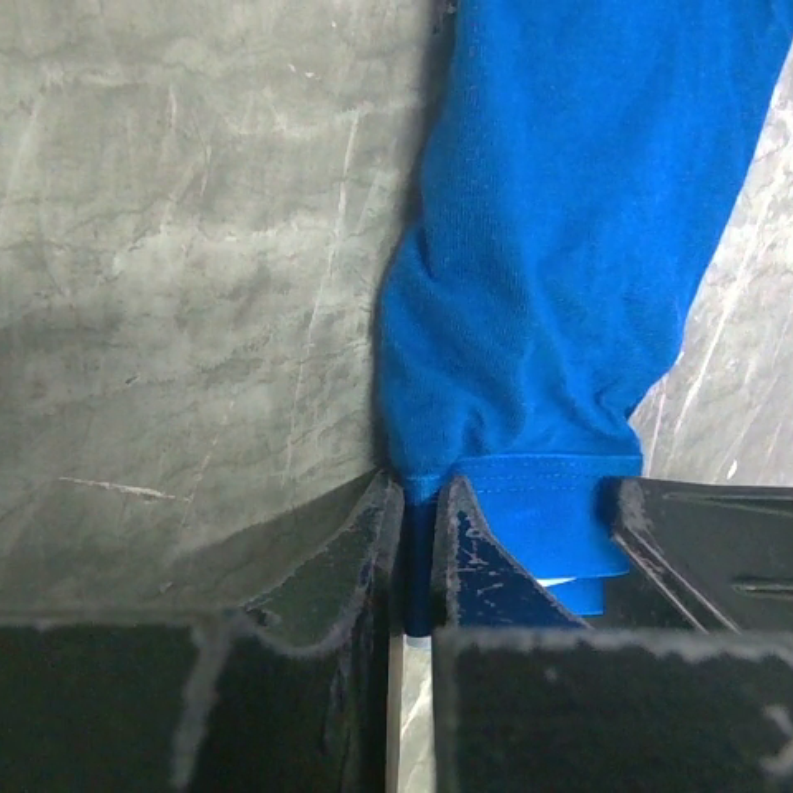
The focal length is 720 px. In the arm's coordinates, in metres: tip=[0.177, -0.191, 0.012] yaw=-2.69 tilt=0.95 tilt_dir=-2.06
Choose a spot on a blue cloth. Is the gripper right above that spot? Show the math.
Blue cloth: at (605, 103)
Where the gripper would land: (399, 472)
Offset right in the picture ≈ 0.050 m
Offset up in the picture ≈ 0.075 m
Picture right, in the arm's axes = (cos(yaw), sin(yaw)) = (cos(-2.69), sin(-2.69)) = (-0.900, -0.436)
Picture up, in the arm's axes = (-sin(yaw), cos(yaw)) = (0.436, -0.900)
Move = offset right · picture right + offset up · picture up = 0.050 · (-0.900, -0.436) + 0.075 · (0.436, -0.900) = (-0.012, -0.089) m
New position = tip + move = (0.177, -0.191) + (-0.012, -0.089) = (0.165, -0.280) m
Distance to move = √((-0.012)² + (-0.089)²) = 0.090 m
Lined up (within 0.02 m)? 0.090 ≥ 0.02, so no
